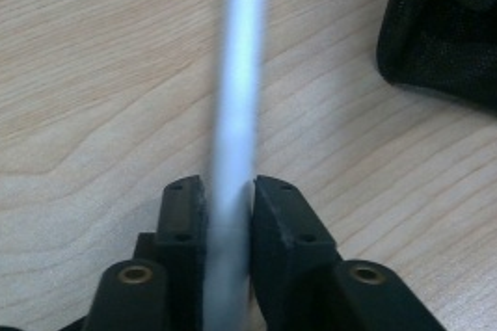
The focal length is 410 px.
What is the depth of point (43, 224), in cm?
11.9
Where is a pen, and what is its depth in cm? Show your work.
Position in the image: (235, 116)
Endpoints: (211, 159), (253, 162)
Span in the image = √((253 - 211)² + (162 - 159)²) = 42 px
True span ≈ 1.1 cm
Depth = focal length · true span / span in the image = 410 · 1.1 / 42 = 10.7 cm
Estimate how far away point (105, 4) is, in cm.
15.0
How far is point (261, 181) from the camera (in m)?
0.094
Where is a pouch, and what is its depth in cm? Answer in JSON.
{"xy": [490, 41], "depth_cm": 9.8}
